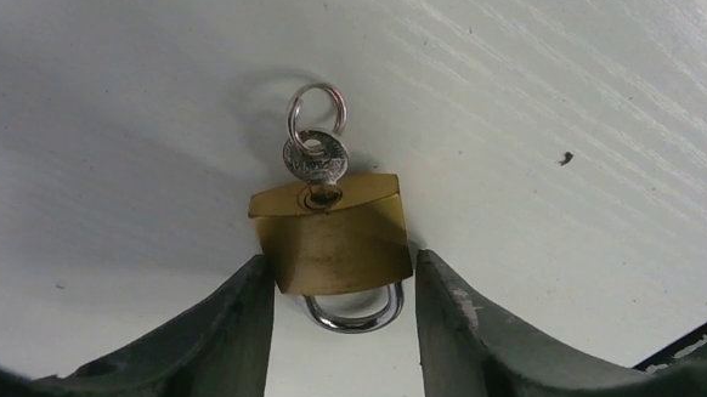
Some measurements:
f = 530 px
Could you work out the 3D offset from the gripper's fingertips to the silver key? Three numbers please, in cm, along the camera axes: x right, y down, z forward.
-0.5, -2.3, -2.5
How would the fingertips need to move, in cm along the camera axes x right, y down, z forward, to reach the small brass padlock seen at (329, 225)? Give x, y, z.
-0.3, -1.0, -2.4
